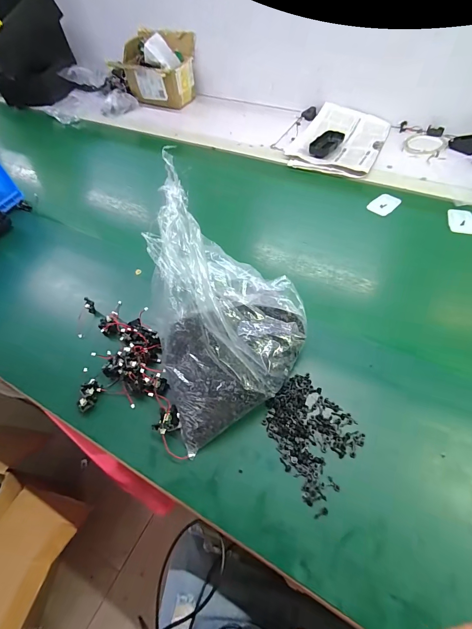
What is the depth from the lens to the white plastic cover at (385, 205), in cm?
62.5
